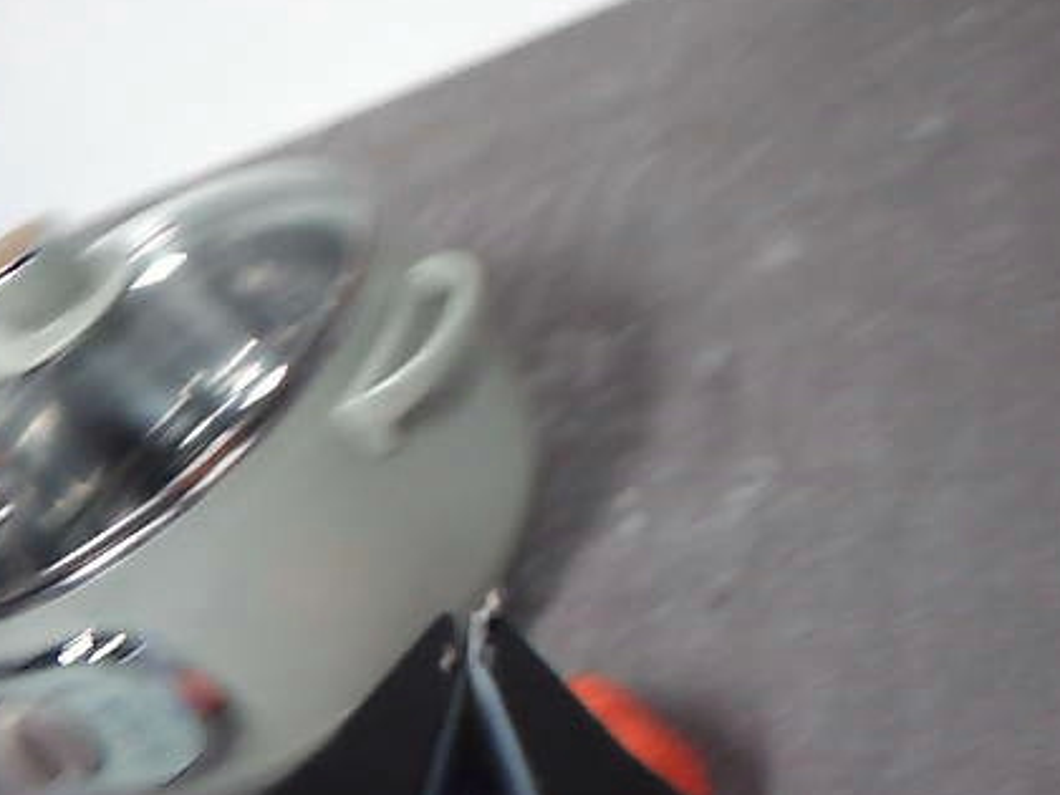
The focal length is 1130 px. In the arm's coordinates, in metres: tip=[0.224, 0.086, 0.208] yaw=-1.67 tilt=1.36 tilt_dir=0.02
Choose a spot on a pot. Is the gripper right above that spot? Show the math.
Pot: at (276, 556)
Spot straight below the gripper: below the image
Offset right in the image ≈ -0.117 m
Offset up in the image ≈ 0.170 m
Image right, in the arm's axes = (cos(yaw), sin(yaw)) = (cos(-1.67), sin(-1.67)) = (-0.099, -0.995)
Image up, in the arm's axes = (-sin(yaw), cos(yaw)) = (0.995, -0.099)
Move = offset right · image right + offset up · image up = -0.117 · (-0.099, -0.995) + 0.170 · (0.995, -0.099) = (0.181, 0.100) m
Target = tip + move = (0.224, 0.086) + (0.181, 0.100) = (0.405, 0.186) m
Length of the move = √(0.181² + 0.100²) = 0.207 m
Lined up (within 0.02 m)? 0.207 ≥ 0.02, so no
